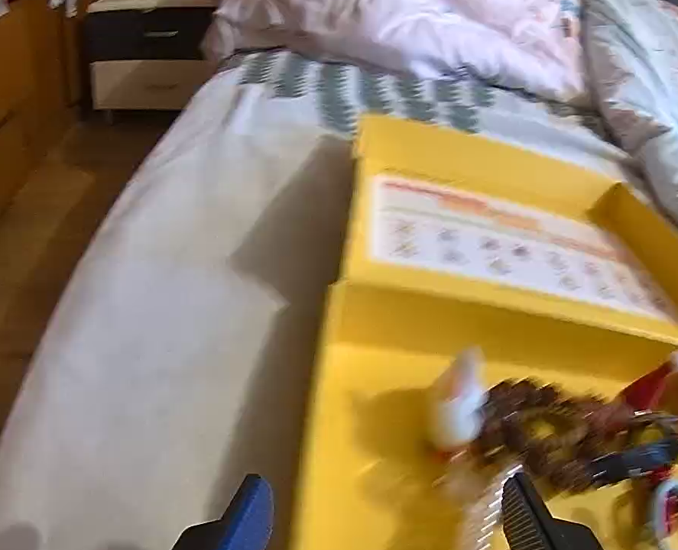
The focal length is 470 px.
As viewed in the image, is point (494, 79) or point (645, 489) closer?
point (645, 489)

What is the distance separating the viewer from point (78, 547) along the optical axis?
7.69 inches

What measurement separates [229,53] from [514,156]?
0.591 meters

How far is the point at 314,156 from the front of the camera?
1.602 ft

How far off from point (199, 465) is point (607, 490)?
10.10 inches

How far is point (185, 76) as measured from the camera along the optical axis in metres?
1.266

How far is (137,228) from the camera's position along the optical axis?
0.396 m

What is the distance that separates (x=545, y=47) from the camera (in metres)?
0.819

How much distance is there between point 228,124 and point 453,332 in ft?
1.258

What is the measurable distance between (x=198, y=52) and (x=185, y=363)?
1202 millimetres

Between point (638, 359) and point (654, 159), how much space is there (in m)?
0.496

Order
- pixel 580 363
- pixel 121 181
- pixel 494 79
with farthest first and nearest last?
pixel 121 181 → pixel 494 79 → pixel 580 363

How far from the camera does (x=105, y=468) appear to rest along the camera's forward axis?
23.1cm

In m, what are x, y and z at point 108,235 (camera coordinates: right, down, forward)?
(-0.210, -0.043, 0.398)

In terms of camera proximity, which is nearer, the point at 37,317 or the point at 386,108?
the point at 386,108

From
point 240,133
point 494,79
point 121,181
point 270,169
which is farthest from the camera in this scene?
point 121,181

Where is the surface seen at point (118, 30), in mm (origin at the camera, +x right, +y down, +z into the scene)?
(-654, -752, 1165)

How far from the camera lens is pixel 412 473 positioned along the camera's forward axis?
25.4 centimetres

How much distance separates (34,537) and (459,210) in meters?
0.421

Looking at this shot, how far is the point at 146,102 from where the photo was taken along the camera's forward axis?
4.361 ft

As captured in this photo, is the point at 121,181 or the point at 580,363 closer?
the point at 580,363

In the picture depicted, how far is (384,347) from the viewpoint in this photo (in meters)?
0.328

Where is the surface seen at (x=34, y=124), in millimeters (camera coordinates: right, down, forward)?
(-883, -480, 1124)
